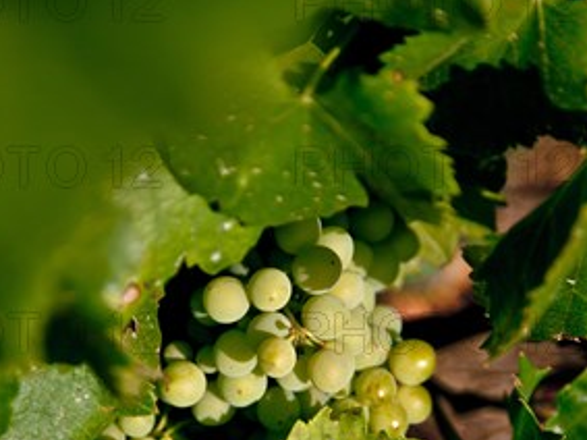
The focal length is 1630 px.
**What's the grape bunch near column 303, row 333's width? A rough figure will do.**
3 inches

